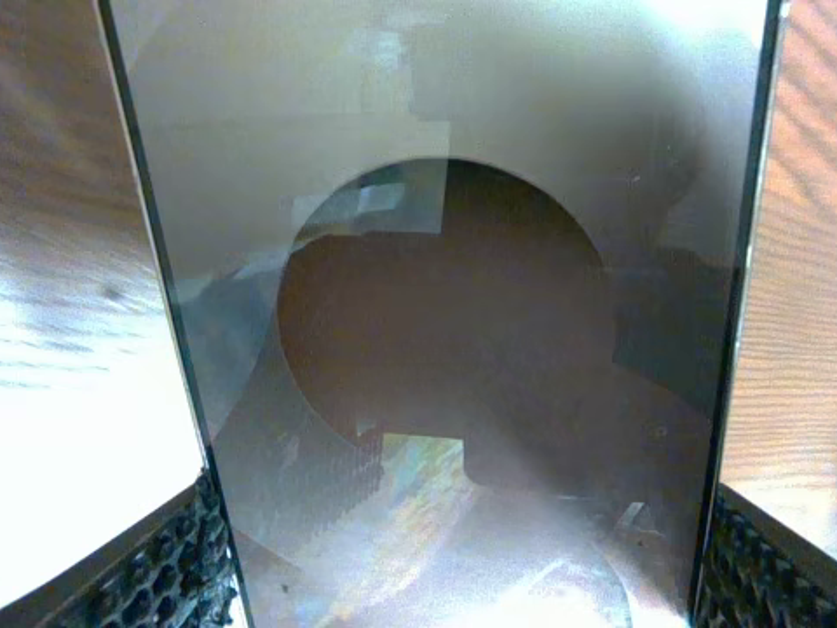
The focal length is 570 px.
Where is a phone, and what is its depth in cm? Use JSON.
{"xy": [450, 173], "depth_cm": 7.4}
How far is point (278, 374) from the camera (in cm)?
8.4
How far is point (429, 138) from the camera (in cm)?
7.2
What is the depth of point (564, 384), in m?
0.083
